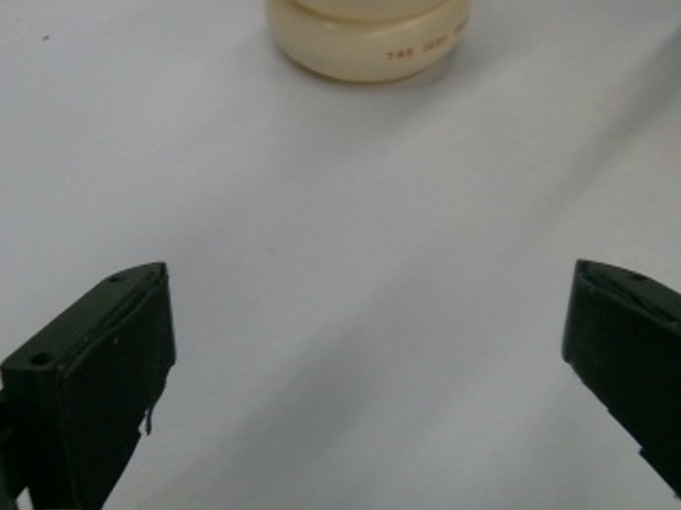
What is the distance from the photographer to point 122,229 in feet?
0.60

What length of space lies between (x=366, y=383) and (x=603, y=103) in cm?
17.9

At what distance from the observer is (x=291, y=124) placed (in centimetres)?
21.6

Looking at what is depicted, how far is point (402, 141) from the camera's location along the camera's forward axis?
0.692ft

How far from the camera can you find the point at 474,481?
0.14 metres

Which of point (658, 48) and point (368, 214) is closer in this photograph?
point (368, 214)

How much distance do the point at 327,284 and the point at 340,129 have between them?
82 millimetres

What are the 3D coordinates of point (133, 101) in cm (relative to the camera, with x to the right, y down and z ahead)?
(-10.3, -7.6, 22.5)

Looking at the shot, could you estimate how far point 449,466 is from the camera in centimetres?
14.1

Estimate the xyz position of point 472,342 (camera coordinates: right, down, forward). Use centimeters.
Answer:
(4.5, 3.0, 16.1)

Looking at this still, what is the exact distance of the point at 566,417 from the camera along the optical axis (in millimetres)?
149

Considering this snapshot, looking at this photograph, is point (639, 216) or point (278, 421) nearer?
point (278, 421)

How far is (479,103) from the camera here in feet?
0.74

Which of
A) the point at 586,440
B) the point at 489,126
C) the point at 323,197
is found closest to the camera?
the point at 586,440

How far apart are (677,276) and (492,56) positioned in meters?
0.14

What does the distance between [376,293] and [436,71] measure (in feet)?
0.43

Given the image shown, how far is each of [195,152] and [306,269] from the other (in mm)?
80

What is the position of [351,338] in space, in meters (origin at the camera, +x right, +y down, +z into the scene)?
(0.004, 0.029, 0.162)

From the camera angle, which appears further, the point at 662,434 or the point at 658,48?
the point at 658,48

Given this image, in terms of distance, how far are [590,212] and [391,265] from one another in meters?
0.09

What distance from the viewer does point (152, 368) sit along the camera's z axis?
77mm

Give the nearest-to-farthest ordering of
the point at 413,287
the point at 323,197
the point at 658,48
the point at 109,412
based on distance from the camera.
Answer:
the point at 109,412 → the point at 413,287 → the point at 323,197 → the point at 658,48

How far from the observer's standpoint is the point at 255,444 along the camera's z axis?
0.468ft
